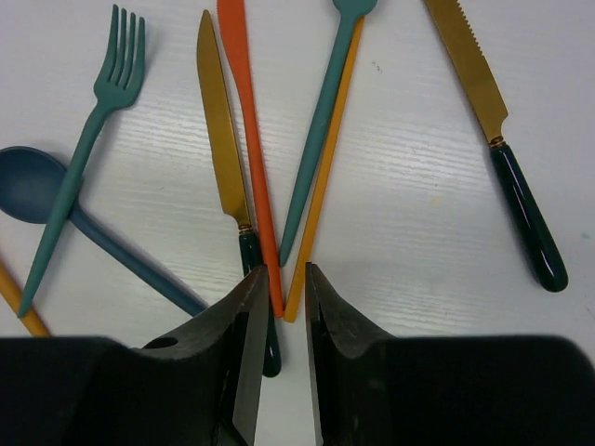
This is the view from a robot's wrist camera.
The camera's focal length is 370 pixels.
<question>To get the teal handle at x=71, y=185 more centred, should the arm rotate the camera a bit left?</question>
<answer>yes</answer>
<question>Where would you grab the teal handle, its left or right side, to pull it in toward the middle of the image?</question>
<answer>right</answer>
